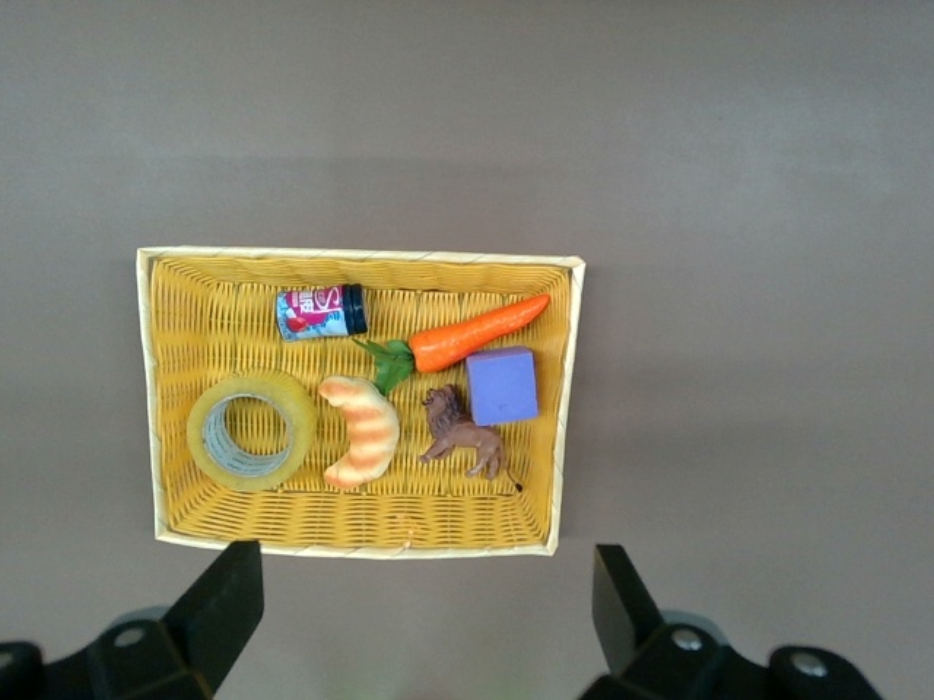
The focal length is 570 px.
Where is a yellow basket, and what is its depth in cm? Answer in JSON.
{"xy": [206, 298], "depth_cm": 54.4}
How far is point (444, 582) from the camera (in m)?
0.612
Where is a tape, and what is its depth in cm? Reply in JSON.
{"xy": [235, 467], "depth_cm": 54.3}
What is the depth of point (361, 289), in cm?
53.0
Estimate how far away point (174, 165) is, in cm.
52.9
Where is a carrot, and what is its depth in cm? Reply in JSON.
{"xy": [435, 349], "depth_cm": 53.1}
